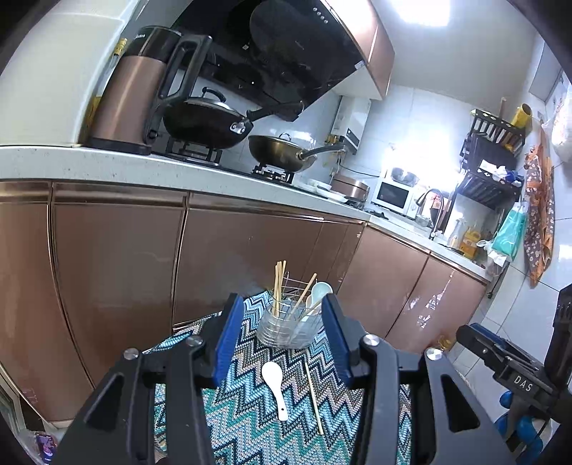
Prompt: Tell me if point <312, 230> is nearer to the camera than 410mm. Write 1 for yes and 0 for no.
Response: 0

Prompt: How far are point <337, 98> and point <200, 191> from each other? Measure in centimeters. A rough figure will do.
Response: Around 163cm, point to point.

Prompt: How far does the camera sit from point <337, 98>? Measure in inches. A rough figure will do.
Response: Depth: 58in.

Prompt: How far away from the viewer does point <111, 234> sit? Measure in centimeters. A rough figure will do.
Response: 28cm from the camera.

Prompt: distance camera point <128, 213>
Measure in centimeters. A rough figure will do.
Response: I'd estimate 30cm.

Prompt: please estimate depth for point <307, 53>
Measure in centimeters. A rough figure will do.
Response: I'd say 72cm.

